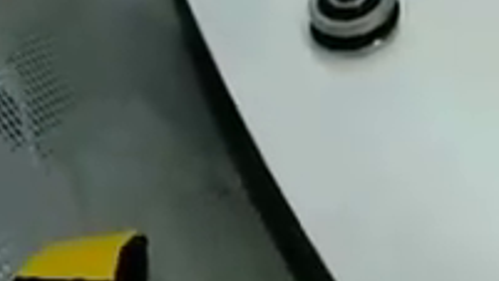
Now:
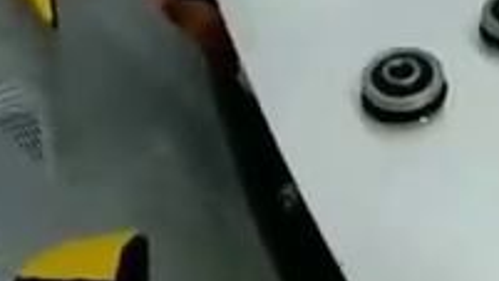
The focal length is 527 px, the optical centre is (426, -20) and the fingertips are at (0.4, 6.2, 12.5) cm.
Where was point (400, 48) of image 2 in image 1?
out of view
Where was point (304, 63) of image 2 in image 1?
out of view
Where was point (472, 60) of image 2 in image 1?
out of view
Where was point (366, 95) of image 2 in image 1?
[313, 22]
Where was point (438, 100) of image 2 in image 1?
[391, 21]
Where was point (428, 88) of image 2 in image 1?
[378, 9]
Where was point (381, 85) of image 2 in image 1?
[327, 10]
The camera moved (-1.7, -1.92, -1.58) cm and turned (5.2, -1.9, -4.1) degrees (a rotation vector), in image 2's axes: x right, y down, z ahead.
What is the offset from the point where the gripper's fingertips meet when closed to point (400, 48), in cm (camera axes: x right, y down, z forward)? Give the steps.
Match in image 1: out of view, so can't triangulate
Depth: about 28.3 cm
Right of the camera = (x - centre x) * depth / focal length = (400 - 426) * 28.3 / 527 = -1.4 cm
Down from the camera = (y - centre y) * depth / focal length = (48 - (-20)) * 28.3 / 527 = 3.7 cm
From the fingertips = (right, down, depth) - fingertips = (-1.4, 3.7, 28.3) - (0.4, 6.2, 12.5) = (-1.8, -2.5, 15.8) cm
Would the fingertips close on that exact spot? no
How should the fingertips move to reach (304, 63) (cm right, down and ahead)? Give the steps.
Match in image 1: out of view, so can't triangulate
Depth: about 29.7 cm
Right of the camera: about -7.1 cm
Down from the camera: about 4.8 cm
From the fingertips = (right, down, depth) - fingertips = (-7.1, 4.8, 29.7) - (0.4, 6.2, 12.5) = (-7.5, -1.4, 17.2) cm
Would the fingertips close on that exact spot? no
